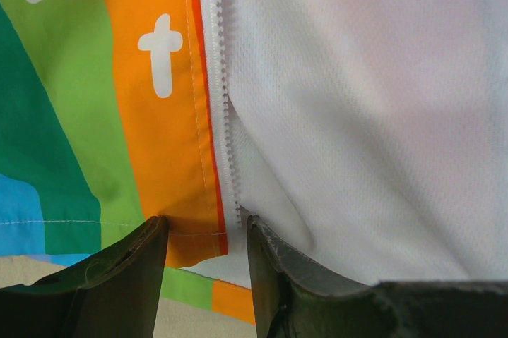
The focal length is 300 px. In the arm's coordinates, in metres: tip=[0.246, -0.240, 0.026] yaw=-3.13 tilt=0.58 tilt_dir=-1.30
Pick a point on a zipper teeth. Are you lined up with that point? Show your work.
Zipper teeth: pixel (223, 125)
Spot straight below the gripper: (206, 222)
Offset right in the image ~ 0.009 m
Offset up in the image ~ 0.047 m
Image right, in the arm's axes = (cos(yaw), sin(yaw)) = (cos(-3.13), sin(-3.13)) = (-1.000, -0.012)
Image up, in the arm's axes = (-sin(yaw), cos(yaw)) = (0.012, -1.000)
Move = offset right * image right + offset up * image up = 0.009 * (-1.000, -0.012) + 0.047 * (0.012, -1.000) = (-0.008, -0.047) m
Goal = tip + move = (0.246, -0.240) + (-0.008, -0.047) = (0.238, -0.287) m
Length of the move = sqrt((-0.008)**2 + (-0.047)**2) = 0.048 m
Lined up (within 0.02 m)? 0.048 >= 0.02, so no
